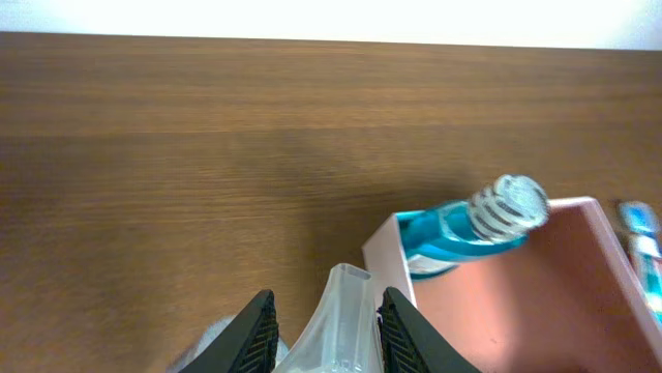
- object width the blue bottle at (462, 231): 4 cm.
